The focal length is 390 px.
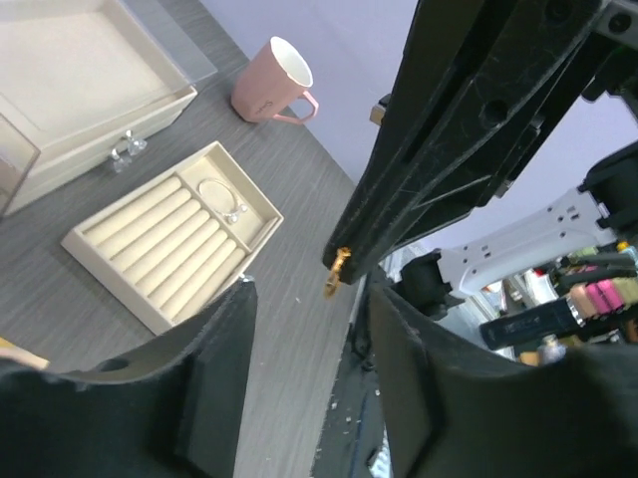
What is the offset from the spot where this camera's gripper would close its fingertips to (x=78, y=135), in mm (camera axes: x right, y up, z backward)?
(-166, 92, -122)

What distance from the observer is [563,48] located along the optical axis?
0.118 metres

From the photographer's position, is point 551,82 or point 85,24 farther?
point 85,24

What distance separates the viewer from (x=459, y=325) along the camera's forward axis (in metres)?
0.881

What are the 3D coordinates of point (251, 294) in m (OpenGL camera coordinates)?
(-0.023, -0.018, -0.134)

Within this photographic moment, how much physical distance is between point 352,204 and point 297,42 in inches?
25.33

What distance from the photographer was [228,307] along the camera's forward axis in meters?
0.111

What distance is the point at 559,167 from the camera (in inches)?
28.41

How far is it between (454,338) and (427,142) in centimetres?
7.8

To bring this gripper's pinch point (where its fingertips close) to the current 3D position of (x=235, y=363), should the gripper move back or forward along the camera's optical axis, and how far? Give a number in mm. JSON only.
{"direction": "back", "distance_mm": 41}

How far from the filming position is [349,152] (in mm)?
803

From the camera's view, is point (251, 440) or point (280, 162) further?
point (280, 162)

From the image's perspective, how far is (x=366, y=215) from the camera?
151 mm

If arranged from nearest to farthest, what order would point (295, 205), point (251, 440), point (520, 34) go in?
point (520, 34)
point (251, 440)
point (295, 205)

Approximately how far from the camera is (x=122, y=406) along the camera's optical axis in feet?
0.156

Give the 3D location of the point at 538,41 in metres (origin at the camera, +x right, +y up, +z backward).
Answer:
(0.068, 0.062, -0.120)

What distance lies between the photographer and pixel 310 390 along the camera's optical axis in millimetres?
464

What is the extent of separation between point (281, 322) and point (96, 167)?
0.860 feet

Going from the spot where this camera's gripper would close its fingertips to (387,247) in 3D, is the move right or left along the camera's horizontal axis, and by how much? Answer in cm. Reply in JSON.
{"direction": "right", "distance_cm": 3.0}

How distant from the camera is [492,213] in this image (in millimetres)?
812

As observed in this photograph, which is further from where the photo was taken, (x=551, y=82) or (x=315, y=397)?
(x=315, y=397)

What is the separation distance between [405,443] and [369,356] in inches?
19.53

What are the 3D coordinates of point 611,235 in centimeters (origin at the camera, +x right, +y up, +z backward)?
(31.3, 0.6, -41.5)

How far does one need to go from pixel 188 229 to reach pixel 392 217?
317 millimetres

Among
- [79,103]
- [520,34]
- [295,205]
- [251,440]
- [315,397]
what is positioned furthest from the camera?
[295,205]

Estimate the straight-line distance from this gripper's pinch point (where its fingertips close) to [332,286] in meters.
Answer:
0.009

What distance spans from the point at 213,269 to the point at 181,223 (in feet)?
0.194
